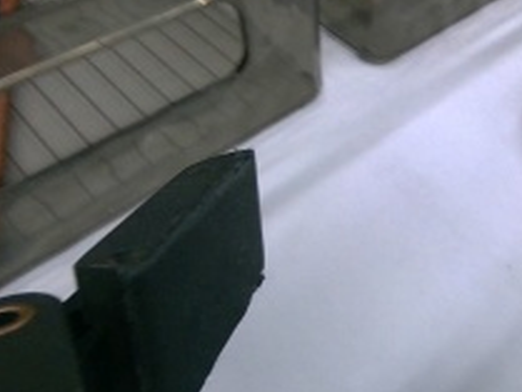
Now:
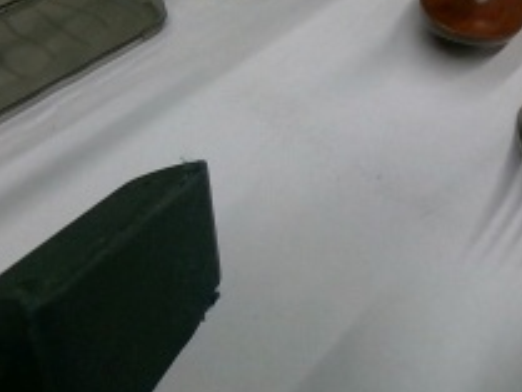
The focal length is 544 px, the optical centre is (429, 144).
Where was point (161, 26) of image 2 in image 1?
[316, 95]
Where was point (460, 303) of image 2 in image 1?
out of view
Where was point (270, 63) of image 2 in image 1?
[411, 141]
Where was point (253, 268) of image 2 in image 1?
[397, 345]
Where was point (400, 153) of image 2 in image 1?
out of view
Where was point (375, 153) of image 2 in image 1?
[505, 242]
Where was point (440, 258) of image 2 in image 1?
out of view
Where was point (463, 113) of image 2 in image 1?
out of view
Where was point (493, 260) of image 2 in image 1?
out of view
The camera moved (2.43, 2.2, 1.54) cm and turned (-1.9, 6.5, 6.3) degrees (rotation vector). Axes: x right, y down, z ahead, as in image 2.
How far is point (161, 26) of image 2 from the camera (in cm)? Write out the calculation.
Match in image 1: (316, 95)
Lens distortion: small
Without the rotation = (316, 95) rotated by (1.9, -6.5, -6.3) degrees = (243, 92)
Shift in x = 243 - 161 = 82 px
Pixels from centre = 243 - 429 = -186 px
Depth = (focal length * move right - pixels from centre * move ahead) / shift = (544 * 2.43 - (-186) * 1.54) / 82 = (1321.92 - (-286.44)) / 82 = 1608.36 / 82 = 19.6 cm
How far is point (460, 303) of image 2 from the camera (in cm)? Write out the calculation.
Match in image 1: out of view, so can't triangulate
Depth by eye ≈ 13.9 cm
